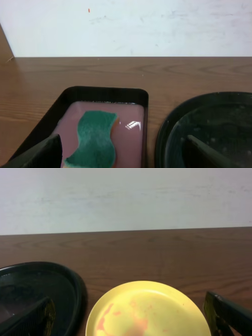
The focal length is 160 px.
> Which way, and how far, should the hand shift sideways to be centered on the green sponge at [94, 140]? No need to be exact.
0.04 m to the left
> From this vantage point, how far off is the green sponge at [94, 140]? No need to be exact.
0.26 m
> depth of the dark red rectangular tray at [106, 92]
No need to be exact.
0.37 m
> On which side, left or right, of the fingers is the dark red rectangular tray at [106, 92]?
Left
